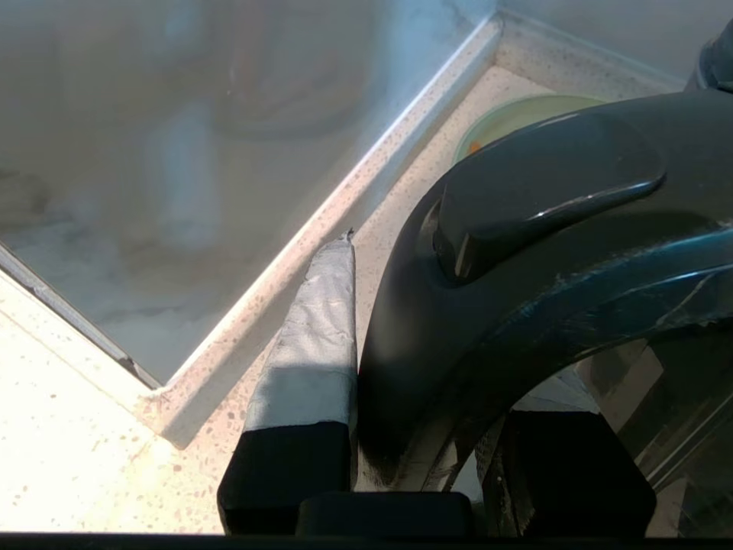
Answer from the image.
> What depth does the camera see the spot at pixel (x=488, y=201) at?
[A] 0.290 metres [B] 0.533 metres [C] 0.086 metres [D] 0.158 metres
[C]
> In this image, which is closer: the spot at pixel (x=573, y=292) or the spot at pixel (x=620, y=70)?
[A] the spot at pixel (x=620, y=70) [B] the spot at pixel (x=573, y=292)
[B]
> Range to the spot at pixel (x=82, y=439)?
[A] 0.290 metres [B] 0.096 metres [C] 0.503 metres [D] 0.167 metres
[A]
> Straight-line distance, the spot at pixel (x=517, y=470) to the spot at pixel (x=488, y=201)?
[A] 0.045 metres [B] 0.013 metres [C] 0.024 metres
[A]
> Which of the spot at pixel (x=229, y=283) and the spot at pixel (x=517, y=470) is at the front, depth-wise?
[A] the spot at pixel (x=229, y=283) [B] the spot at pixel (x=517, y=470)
[B]
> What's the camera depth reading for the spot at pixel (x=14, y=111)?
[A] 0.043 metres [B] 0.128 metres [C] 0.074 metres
[B]
